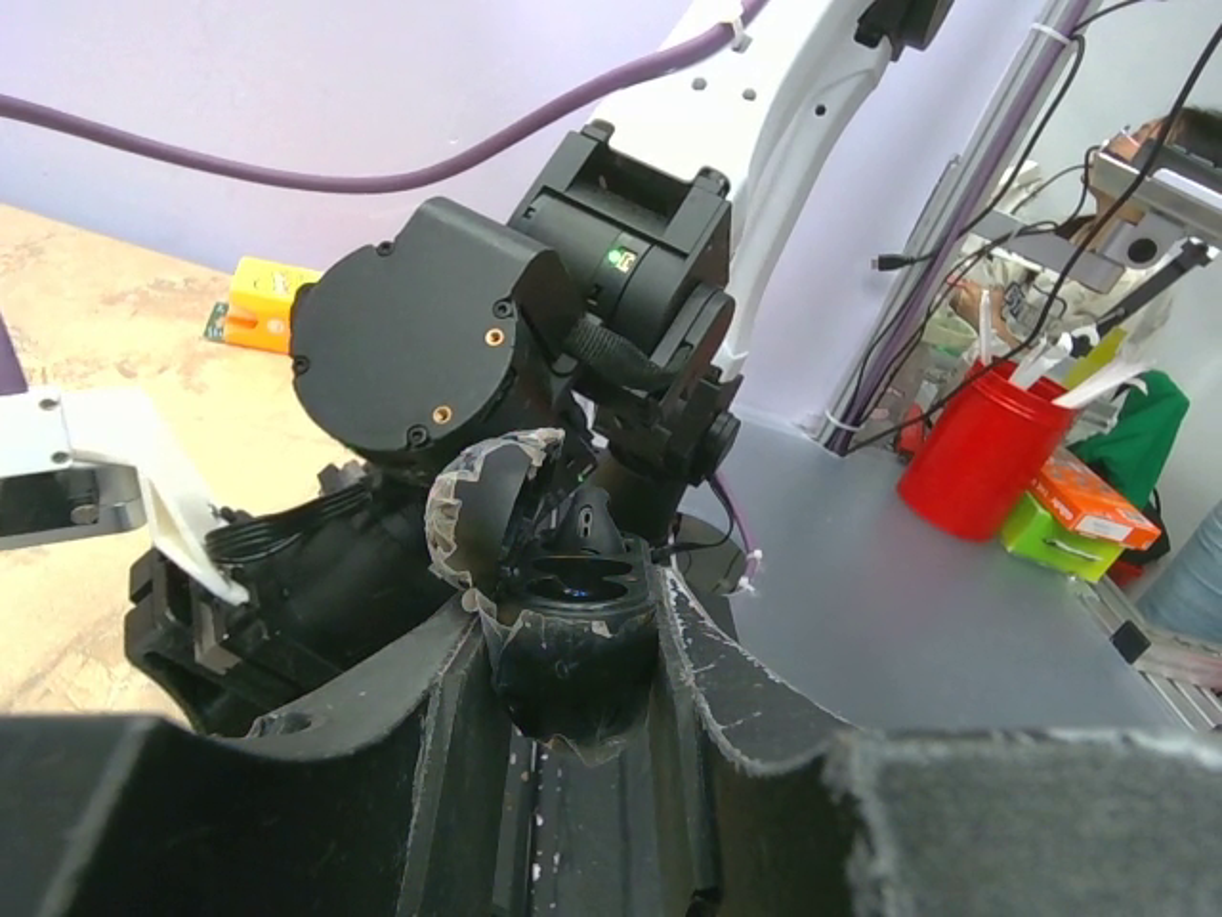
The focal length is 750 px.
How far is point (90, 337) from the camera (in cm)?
52.2
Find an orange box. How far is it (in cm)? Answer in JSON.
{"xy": [1066, 488], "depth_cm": 71.3}
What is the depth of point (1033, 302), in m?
0.707
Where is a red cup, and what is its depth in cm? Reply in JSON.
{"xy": [999, 430], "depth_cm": 67.7}
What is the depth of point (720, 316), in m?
0.266
